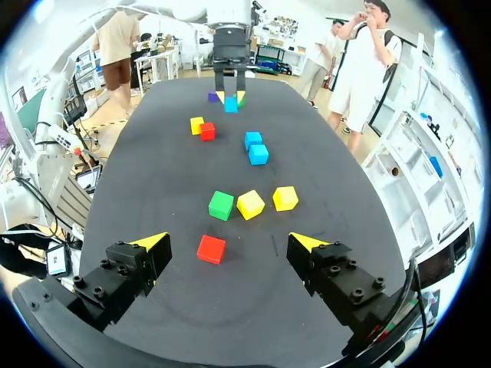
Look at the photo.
1. To head to the blue cube near x=258, y=151, should the small red cube near x=212, y=247 move down or up in the image?
Up
2. For grasp planning: is the width of the green cube near x=220, y=205 less than 20 millimetres? Return a boolean.
False
3. Using the wrist camera's axes, express the position of the yellow cube near x=251, y=205 relative to the blue cube near x=258, y=151 as left/right, up/down and forward/back distances.
21 millimetres left, 92 millimetres down, 76 millimetres back
4. Relative to the green cube near x=220, y=205, how far left/right, up/down and forward/back is the blue cube near x=258, y=151, using the camera's directions?
66 millimetres right, 91 millimetres up, 81 millimetres forward
5. The small red cube near x=212, y=247 is staying where it is; to get the blue cube near x=258, y=151 there, must it go farther from the camera or closer to it?
Closer
